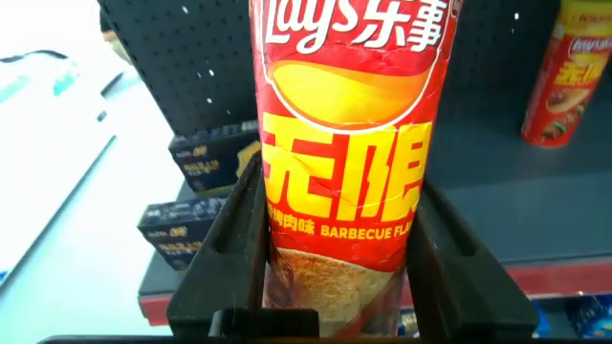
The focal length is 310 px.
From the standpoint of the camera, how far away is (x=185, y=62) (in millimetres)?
494

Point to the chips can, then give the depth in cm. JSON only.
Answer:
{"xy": [566, 77], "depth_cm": 41.5}

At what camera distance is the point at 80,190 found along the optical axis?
201.7 centimetres

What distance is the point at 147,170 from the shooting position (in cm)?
206.1

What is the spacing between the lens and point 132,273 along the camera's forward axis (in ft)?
5.13

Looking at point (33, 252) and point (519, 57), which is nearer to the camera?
point (519, 57)

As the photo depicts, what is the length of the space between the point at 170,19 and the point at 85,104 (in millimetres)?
2277

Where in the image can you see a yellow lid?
(587,6)

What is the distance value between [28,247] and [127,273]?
25.35 inches

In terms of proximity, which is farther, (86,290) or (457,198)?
(86,290)

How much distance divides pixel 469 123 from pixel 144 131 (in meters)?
2.37

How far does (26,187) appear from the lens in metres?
1.73

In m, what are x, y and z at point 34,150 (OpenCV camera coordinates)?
(-1.584, -0.164, 1.806)

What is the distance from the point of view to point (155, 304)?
0.42 m

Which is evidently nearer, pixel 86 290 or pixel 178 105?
pixel 178 105

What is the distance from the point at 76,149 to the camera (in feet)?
6.88

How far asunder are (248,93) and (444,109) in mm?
338

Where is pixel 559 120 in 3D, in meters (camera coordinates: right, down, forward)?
(0.354, -0.083, 0.455)

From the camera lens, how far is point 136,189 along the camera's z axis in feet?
6.43
